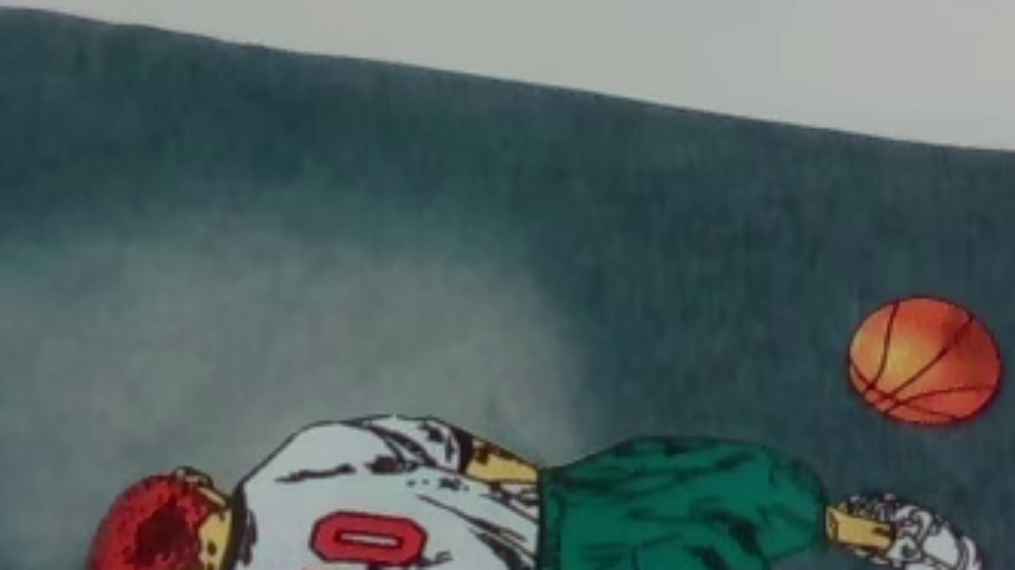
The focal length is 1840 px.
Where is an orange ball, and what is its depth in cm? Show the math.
Location: (922, 367)
Opposite edges: (848, 361), (1001, 361)
Span in the image = 1001 − 848 = 153 px
Physical span ≈ 2.7 cm
Depth = focal length × physical span ÷ span in the image = 1840 × 2.7 ÷ 153 = 32.5 cm
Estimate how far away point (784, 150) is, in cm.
37.7
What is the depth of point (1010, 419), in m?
0.332
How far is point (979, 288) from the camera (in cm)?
35.0
